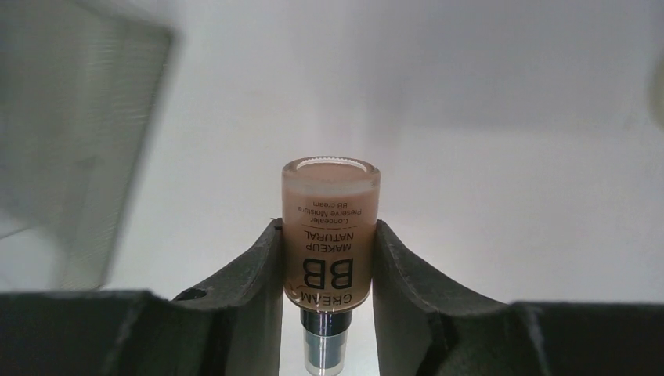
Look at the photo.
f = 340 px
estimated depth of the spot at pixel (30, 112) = 264 mm
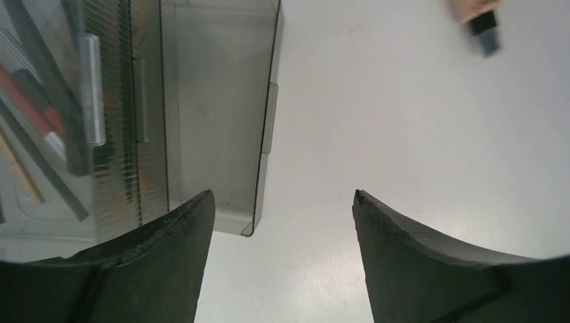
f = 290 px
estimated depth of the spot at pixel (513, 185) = 317 mm
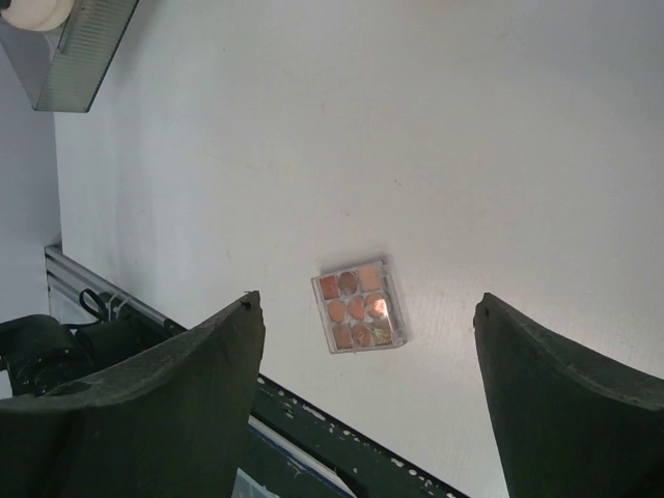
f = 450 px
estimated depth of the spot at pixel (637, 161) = 214 mm
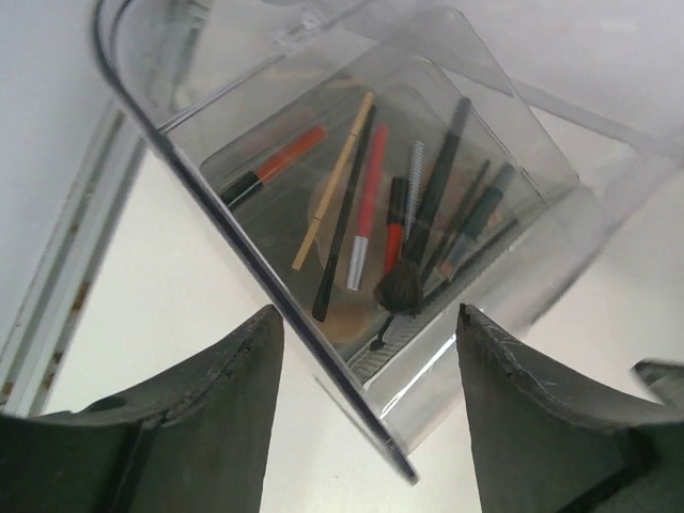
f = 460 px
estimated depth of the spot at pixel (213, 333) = 434 mm
